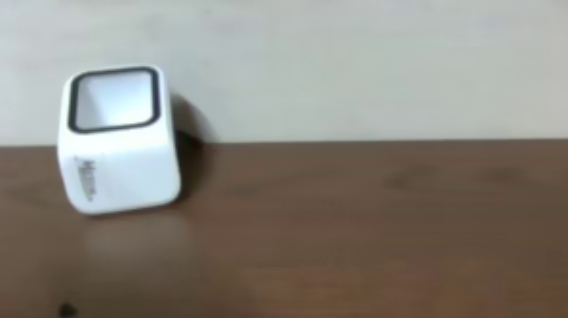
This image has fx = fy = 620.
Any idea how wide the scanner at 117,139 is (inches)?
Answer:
approx. 3.5 inches
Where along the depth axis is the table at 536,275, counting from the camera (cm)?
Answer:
approx. 41.4 centimetres
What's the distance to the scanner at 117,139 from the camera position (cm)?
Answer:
approx. 47.7 centimetres
